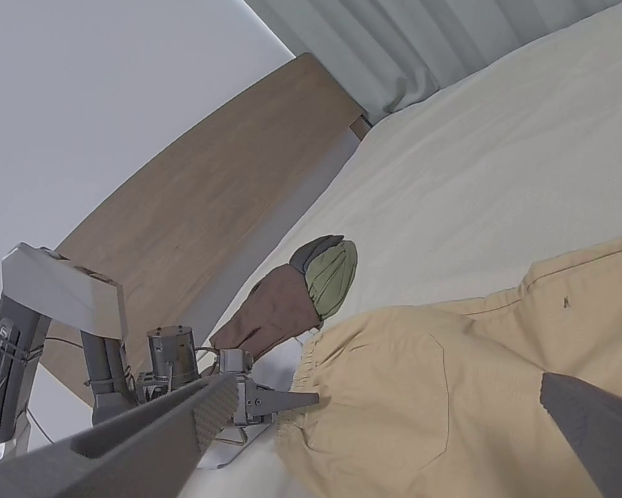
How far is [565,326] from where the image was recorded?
0.667 feet

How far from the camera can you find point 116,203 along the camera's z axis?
95.2 cm

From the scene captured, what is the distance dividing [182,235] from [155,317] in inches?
10.12

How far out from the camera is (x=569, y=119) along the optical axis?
0.39 m

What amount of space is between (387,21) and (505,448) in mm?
1347

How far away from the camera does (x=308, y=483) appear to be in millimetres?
281

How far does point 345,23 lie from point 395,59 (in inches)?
9.93

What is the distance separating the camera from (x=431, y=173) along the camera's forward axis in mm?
630

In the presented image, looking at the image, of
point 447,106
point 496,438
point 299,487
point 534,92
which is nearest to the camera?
point 496,438

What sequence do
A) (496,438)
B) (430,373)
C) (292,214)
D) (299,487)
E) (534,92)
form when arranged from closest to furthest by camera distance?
(496,438) < (430,373) < (299,487) < (534,92) < (292,214)

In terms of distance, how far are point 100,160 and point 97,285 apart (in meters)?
0.83

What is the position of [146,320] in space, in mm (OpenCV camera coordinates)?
(-480, 207, 935)

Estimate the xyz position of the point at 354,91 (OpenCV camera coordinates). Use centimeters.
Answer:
(16.8, -68.1, 132.2)

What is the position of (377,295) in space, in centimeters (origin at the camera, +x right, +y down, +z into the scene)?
(9.7, 7.0, 48.2)

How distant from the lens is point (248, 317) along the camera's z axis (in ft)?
2.16

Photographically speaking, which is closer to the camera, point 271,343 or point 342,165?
point 271,343

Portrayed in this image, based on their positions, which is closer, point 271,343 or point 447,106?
point 271,343

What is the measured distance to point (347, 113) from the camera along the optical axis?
54.41 inches

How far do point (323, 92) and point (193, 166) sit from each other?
2.155 feet

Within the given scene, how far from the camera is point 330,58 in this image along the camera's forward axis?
4.161 feet

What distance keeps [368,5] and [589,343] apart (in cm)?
132.2

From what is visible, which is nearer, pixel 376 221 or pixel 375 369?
pixel 375 369

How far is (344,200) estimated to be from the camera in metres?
0.93
